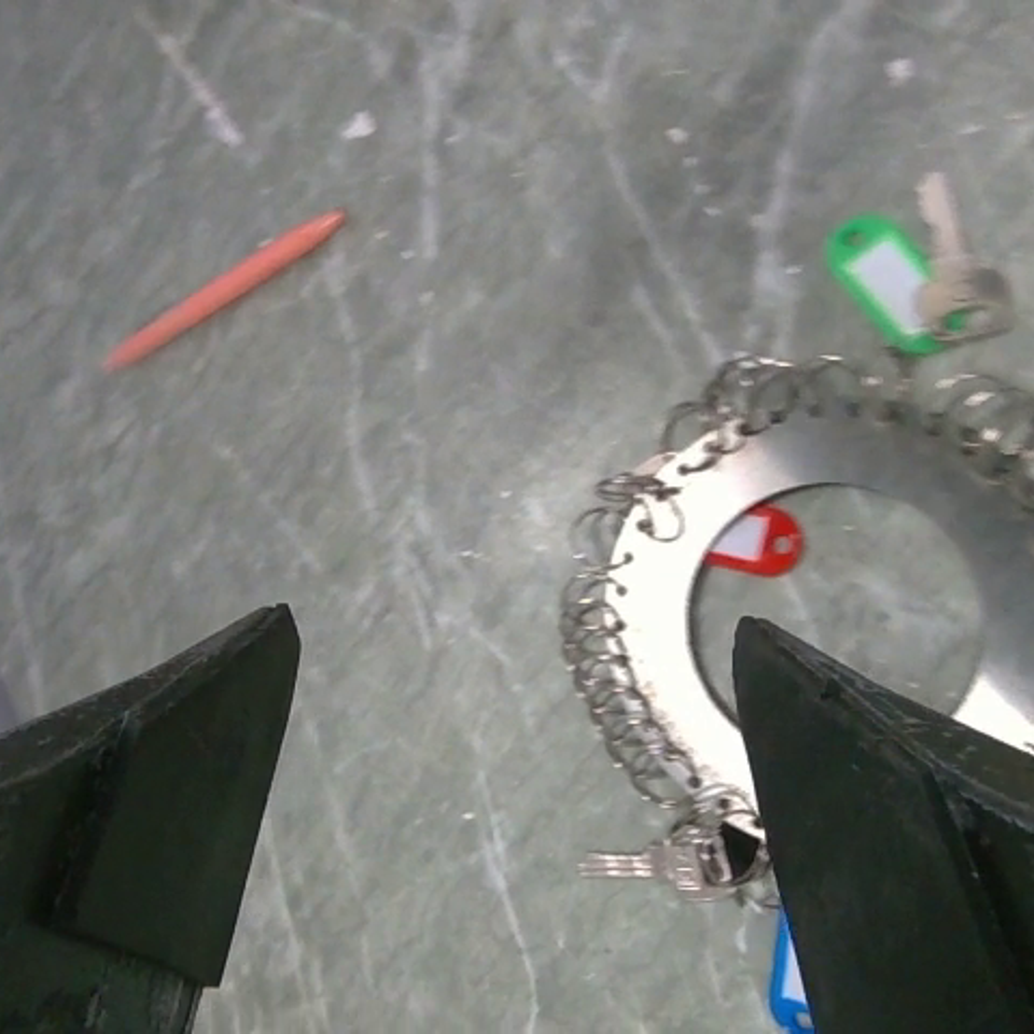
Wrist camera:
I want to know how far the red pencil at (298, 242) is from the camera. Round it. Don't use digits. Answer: thirty-five centimetres
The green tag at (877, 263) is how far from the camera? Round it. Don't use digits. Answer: twenty-six centimetres
